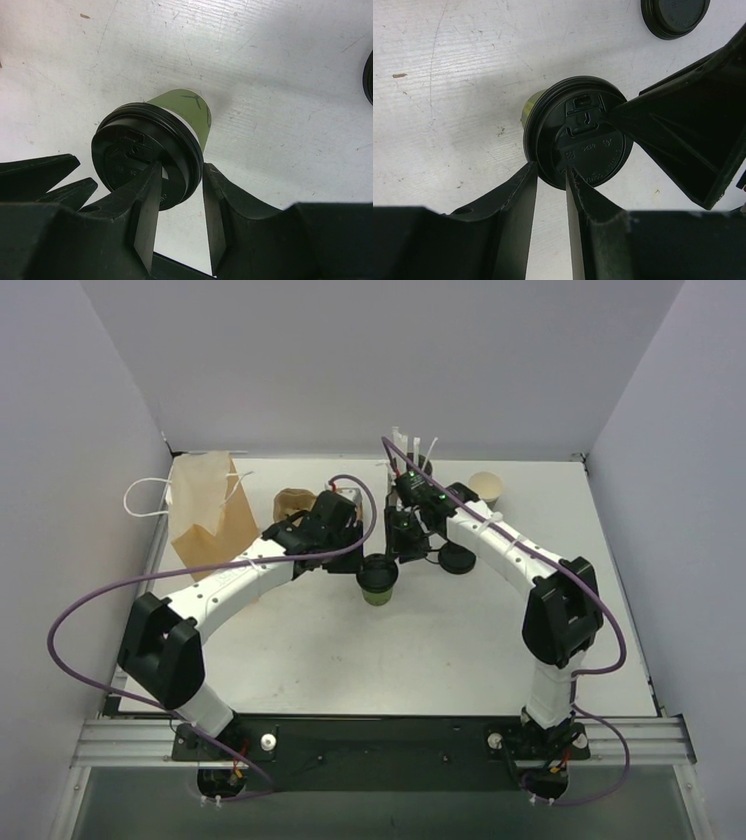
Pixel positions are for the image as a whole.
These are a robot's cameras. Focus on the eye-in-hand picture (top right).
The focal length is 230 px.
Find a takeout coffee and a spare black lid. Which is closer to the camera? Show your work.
Takeout coffee: at (576, 137), depth ≈ 16.6 cm
Spare black lid: at (675, 16), depth ≈ 27.6 cm
Compare the depths: 16.6 < 27.6
Closer: takeout coffee
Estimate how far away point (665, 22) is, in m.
0.274
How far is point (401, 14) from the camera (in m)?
0.210
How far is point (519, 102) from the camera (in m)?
0.264
